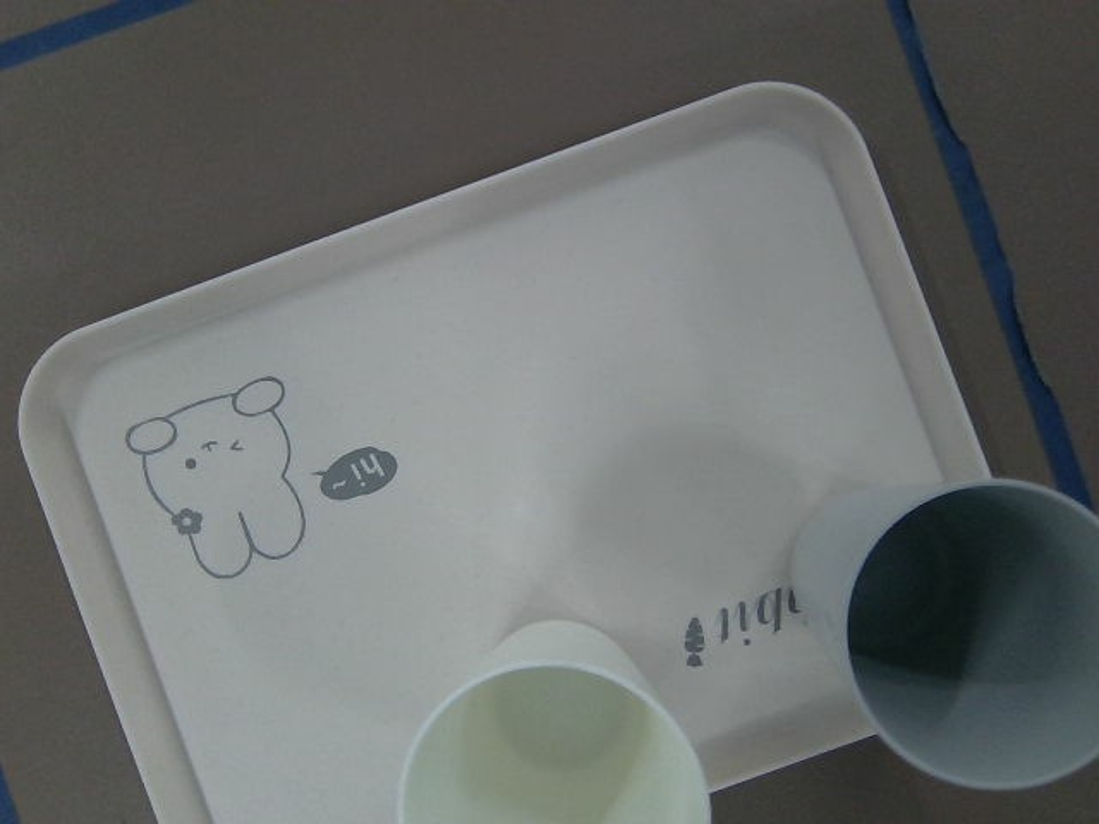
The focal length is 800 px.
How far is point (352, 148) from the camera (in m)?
0.286
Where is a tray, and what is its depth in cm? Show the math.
Pixel: (570, 387)
Opposite edges: (103, 667), (945, 358)
Apparent size = √((945 - 103)² + (667 - 358)²) = 897 px
Physical size ≈ 30.9 cm
Depth = focal length × physical size / apparent size = 800 × 30.9 / 897 = 27.6 cm
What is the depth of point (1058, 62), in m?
0.280
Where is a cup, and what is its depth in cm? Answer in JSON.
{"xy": [558, 737], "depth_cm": 27.7}
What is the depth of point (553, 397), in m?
0.282
